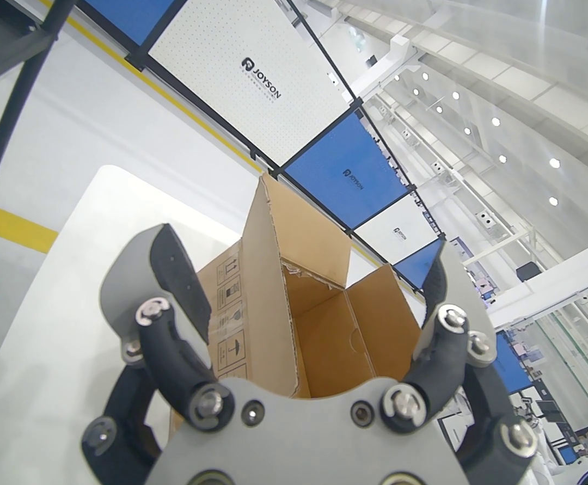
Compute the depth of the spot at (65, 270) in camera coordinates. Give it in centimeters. 33.9 centimeters.
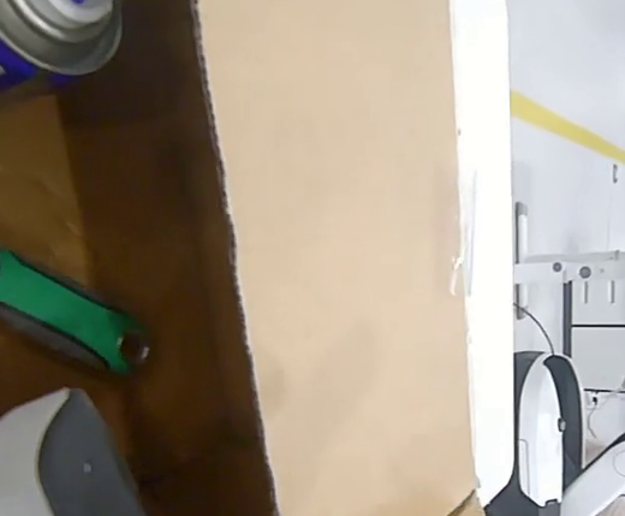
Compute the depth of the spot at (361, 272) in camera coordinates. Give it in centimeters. 17.8 centimeters.
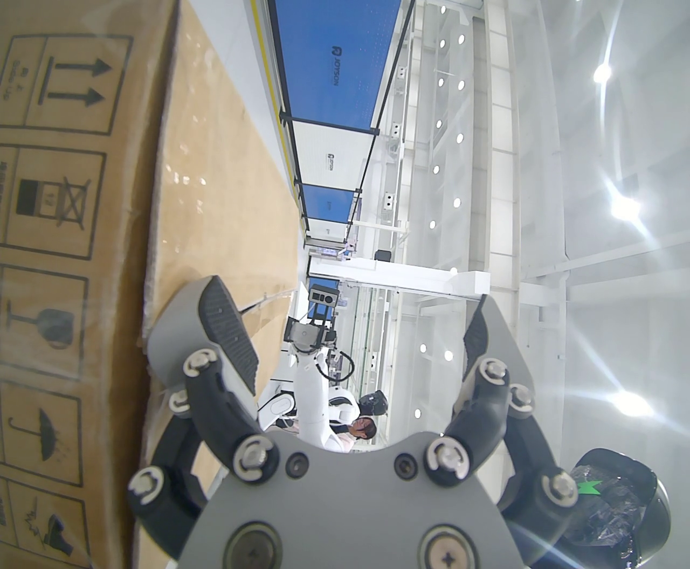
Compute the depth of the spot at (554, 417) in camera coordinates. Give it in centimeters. 402.9 centimeters.
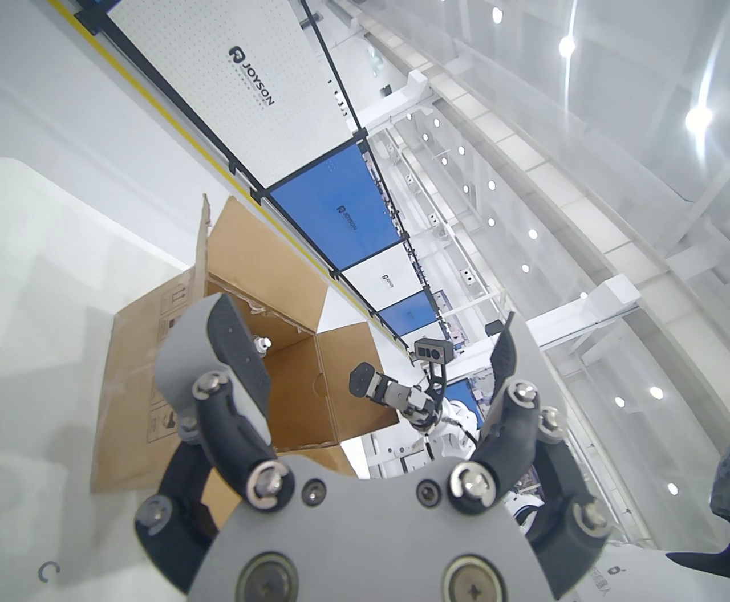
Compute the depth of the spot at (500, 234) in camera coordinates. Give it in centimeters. 654.6 centimeters.
